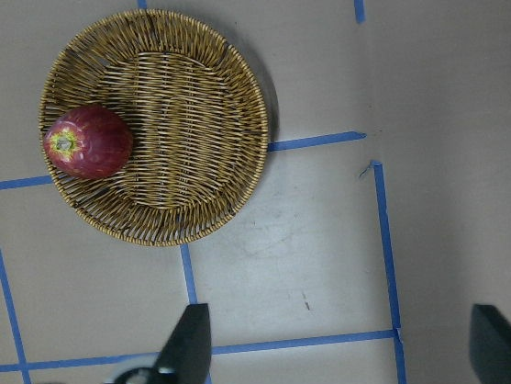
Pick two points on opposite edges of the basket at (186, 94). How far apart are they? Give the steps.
True size ≈ 25.0 cm
Edge pixels: (153, 10), (153, 244)
Size in the image = 244 - 10 = 234 px
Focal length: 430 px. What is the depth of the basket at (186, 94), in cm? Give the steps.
Distance = focal length * true size / size in the image = 430 * 25.0 / 234 = 45.9 cm
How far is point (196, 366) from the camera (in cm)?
13.1
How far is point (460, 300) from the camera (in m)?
0.491
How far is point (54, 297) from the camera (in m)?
0.527
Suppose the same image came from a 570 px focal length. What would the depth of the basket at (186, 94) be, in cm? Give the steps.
Distance = focal length * true size / size in the image = 570 * 25.0 / 234 = 60.9 cm
